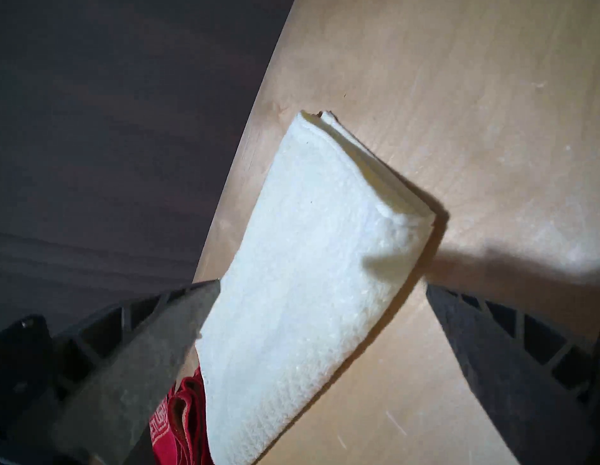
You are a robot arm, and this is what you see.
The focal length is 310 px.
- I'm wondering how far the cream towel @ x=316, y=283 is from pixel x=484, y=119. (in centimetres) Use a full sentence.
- A straight line from pixel x=484, y=119 to the cream towel @ x=316, y=283 would be 14.0 cm long.
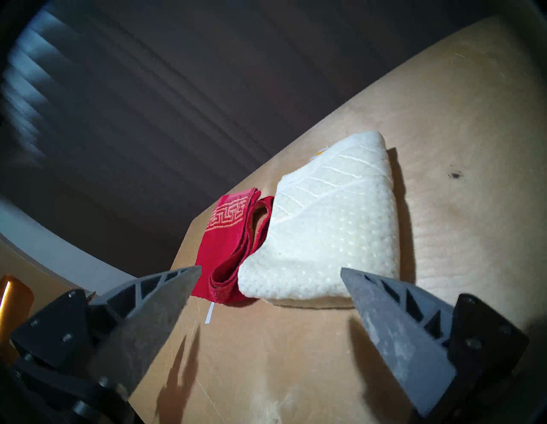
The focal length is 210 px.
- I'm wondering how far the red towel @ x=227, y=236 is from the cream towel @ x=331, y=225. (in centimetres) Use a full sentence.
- A straight line from the cream towel @ x=331, y=225 to the red towel @ x=227, y=236 would be 21.0 cm long.
